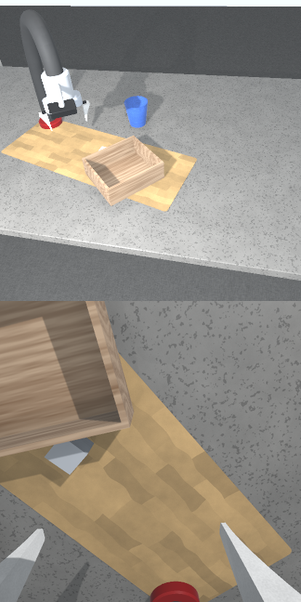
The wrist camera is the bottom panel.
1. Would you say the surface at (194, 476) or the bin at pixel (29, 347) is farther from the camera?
the surface at (194, 476)
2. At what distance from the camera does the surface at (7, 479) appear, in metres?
about 0.326 metres
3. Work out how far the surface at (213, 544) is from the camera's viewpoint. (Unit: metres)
about 0.379 metres
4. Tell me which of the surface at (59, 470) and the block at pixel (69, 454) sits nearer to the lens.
the block at pixel (69, 454)
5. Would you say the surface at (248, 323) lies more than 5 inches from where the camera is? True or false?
true
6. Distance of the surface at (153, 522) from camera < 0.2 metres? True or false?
false
